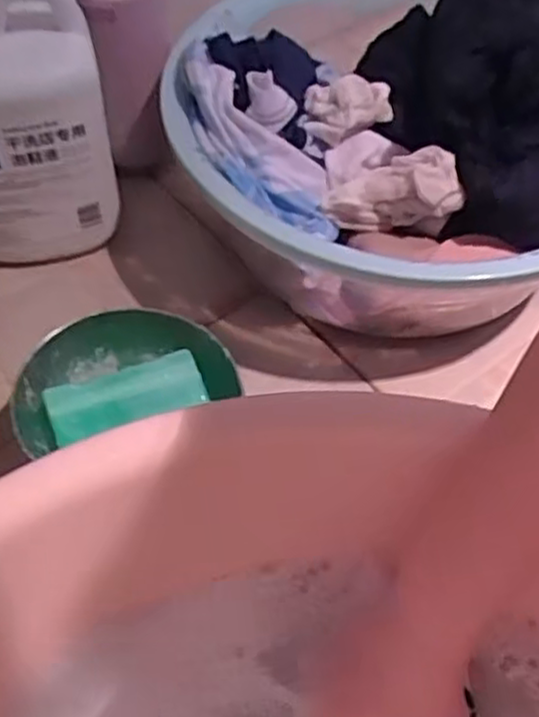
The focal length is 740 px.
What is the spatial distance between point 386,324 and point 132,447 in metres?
0.30

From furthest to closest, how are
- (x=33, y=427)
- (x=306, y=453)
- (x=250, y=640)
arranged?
(x=33, y=427) > (x=250, y=640) > (x=306, y=453)

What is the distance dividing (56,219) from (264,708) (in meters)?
0.42

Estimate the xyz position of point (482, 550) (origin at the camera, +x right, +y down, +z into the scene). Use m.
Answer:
(0.094, 0.085, 0.316)

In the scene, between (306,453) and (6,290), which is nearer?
(306,453)

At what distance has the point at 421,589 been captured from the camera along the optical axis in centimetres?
32.7

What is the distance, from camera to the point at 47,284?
652mm

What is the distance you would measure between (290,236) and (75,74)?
0.697ft

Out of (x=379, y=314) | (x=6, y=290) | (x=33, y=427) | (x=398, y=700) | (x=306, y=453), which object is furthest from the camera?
(x=6, y=290)

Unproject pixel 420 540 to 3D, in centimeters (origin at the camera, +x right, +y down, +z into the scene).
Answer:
(7.0, 8.4, 33.1)

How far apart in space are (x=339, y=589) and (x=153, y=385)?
192 millimetres

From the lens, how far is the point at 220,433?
1.178 ft

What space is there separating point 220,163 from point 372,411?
0.26m

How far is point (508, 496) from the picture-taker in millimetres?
310

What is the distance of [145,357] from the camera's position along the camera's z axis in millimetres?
553

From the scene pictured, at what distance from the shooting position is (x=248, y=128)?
0.57 m

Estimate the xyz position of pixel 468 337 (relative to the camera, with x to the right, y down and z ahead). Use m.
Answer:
(0.165, -0.016, 0.616)

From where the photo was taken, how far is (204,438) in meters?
0.35

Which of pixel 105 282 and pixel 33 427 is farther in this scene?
pixel 105 282

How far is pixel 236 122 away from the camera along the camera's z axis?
0.56 m

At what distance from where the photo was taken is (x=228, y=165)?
0.55 meters

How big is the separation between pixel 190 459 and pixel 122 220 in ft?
1.23

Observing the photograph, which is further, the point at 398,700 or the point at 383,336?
the point at 383,336
